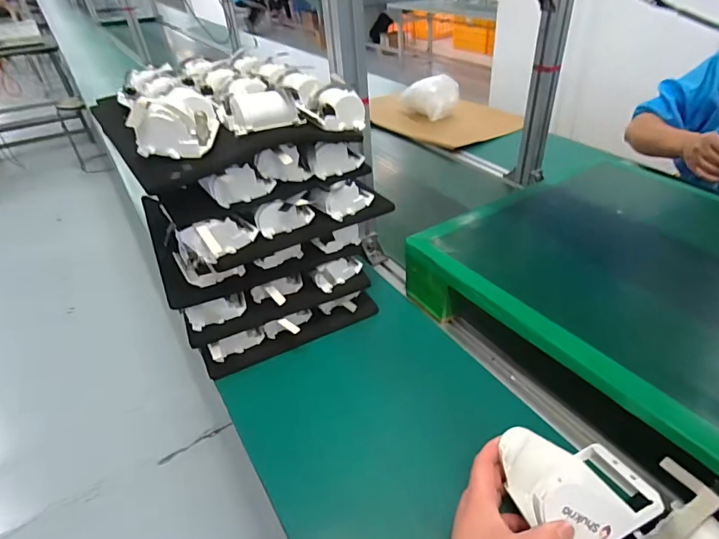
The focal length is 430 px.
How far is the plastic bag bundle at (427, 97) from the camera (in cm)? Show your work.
Edge pixels: (401, 97), (459, 97)
Real span ≈ 18.4 cm
Span in the image = 459 - 401 = 58 px
Distance = focal length × real span / span in the image = 430 × 18.4 / 58 = 136.4 cm
